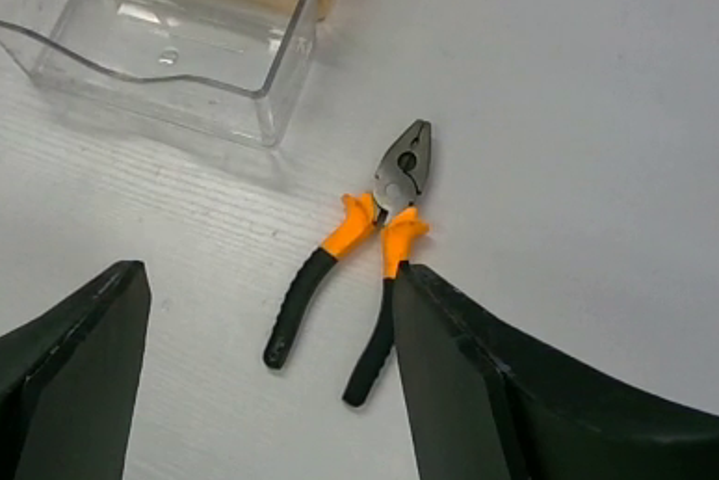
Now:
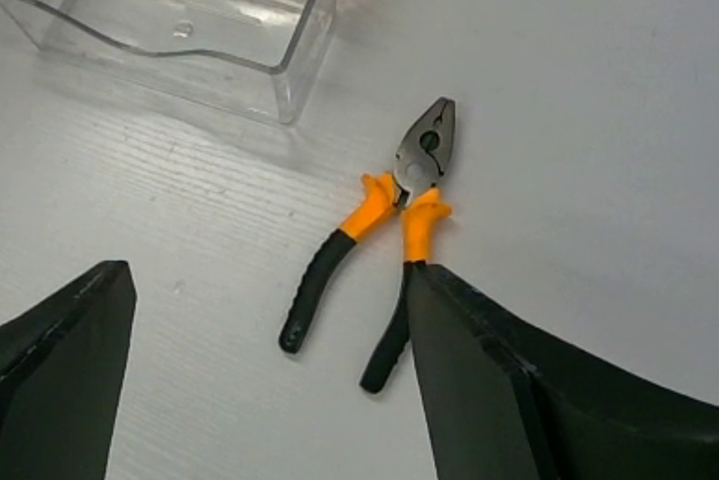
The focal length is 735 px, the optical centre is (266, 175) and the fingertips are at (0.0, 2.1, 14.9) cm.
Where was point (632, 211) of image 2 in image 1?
[605, 225]
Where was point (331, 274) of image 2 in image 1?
[313, 291]
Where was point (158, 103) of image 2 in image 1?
[145, 127]
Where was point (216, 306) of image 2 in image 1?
[202, 323]
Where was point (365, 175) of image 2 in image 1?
[345, 195]
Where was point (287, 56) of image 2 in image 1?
[268, 81]
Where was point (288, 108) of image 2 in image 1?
[271, 131]
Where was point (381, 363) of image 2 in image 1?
[363, 377]
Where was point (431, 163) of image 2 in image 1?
[409, 183]
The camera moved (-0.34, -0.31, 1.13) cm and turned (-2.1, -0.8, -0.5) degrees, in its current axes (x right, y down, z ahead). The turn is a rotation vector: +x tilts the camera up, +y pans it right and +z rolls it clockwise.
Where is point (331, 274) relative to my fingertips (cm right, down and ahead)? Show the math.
Match in image 1: (313, 291)
Lens distortion: small
Without the rotation = (313, 291) rotated by (2.1, 0.8, 0.5) degrees = (322, 264)
Parallax in y = 264 - 274 = -10 px
Pixels from centre = 264 - 175 = 89 px
Depth = (focal length * move down - pixels from centre * move ahead) / parallax = (735 * (-0.31) - 89 * 1.13) / (-10) = (-227.85 - 100.57) / (-10) = -328.42 / (-10) = 32.8 cm
Right of the camera = (x - centre x) * depth / focal length = (331 - 266) * 32.8 / 735 = 2.9 cm
Down from the camera = (y - centre y) * depth / focal length = (274 - 175) * 32.8 / 735 = 4.4 cm
From the fingertips = (right, down, depth) - fingertips = (2.9, 4.4, 32.8) - (0.0, 2.1, 14.9) = (2.9, 2.3, 17.9) cm
Between the fingers? no
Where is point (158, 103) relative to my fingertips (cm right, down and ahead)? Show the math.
Match in image 1: (145, 127)
Lens distortion: small
Without the rotation = (145, 127) rotated by (2.1, 0.8, 0.5) degrees = (156, 99)
Parallax in y = 99 - 103 = -4 px, too small to triangulate
Depth: about 38.4 cm
Right of the camera = (x - centre x) * depth / focal length = (158 - 266) * 38.4 / 735 = -5.6 cm
Down from the camera = (y - centre y) * depth / focal length = (103 - 175) * 38.4 / 735 = -3.8 cm
From the fingertips = (right, down, depth) - fingertips = (-5.6, -3.8, 38.4) - (0.0, 2.1, 14.9) = (-5.6, -5.9, 23.5) cm
Between the fingers? no
